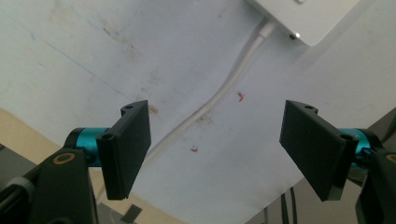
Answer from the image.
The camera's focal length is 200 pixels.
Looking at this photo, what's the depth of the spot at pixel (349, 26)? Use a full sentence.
The spot at pixel (349, 26) appears at a camera distance of 0.207 metres.

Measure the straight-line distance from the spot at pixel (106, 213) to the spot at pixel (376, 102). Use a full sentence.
The direct distance between the spot at pixel (106, 213) and the spot at pixel (376, 102) works out to 0.411 metres.

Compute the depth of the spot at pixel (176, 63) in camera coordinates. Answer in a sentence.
The camera's distance to the spot at pixel (176, 63) comes out to 0.238 metres.

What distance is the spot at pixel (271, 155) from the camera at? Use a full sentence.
The image puts the spot at pixel (271, 155) at a depth of 0.269 metres.

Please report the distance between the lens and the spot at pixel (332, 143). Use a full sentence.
The camera is separated from the spot at pixel (332, 143) by 0.074 metres.

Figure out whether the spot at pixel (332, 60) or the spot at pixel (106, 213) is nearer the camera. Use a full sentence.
Checking the spot at pixel (106, 213) against the spot at pixel (332, 60), the one with less depth is the spot at pixel (332, 60).

